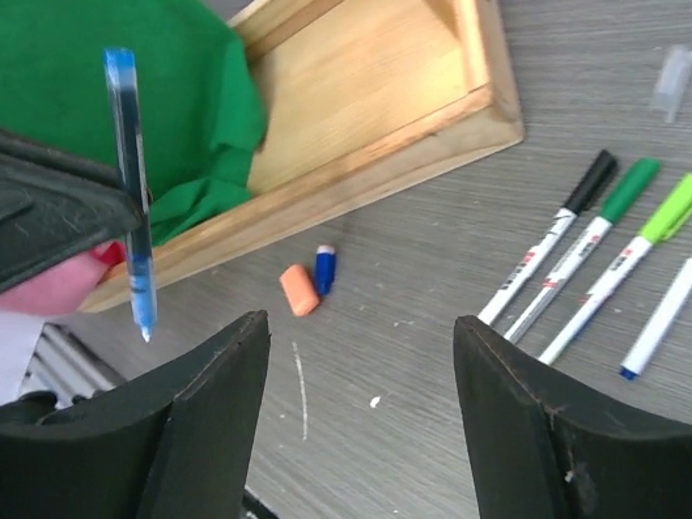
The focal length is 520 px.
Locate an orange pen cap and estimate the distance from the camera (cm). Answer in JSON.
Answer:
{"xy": [298, 290], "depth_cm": 42.1}

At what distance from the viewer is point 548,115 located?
0.337 meters

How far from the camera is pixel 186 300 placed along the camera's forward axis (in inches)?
21.46

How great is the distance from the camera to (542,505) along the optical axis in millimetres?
74

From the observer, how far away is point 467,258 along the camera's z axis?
1.145 ft

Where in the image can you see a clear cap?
(674, 80)

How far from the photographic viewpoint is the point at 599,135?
12.27 inches

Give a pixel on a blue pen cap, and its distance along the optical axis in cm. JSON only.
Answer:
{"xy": [325, 268], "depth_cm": 41.7}

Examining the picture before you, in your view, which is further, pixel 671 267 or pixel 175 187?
pixel 175 187

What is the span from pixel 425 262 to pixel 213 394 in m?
0.284

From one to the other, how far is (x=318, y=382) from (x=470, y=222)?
0.171 meters

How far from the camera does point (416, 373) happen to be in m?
0.352

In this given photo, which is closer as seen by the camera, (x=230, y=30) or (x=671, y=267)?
(x=671, y=267)

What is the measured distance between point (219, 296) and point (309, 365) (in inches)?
5.69

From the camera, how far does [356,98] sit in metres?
0.450

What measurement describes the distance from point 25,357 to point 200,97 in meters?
0.496

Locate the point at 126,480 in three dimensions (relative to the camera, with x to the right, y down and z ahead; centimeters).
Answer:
(-2.7, 2.8, 6.5)

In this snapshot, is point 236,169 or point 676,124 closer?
point 676,124

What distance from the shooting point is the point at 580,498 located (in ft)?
0.201

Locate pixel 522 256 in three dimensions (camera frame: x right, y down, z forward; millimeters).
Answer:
(113, -2, 324)
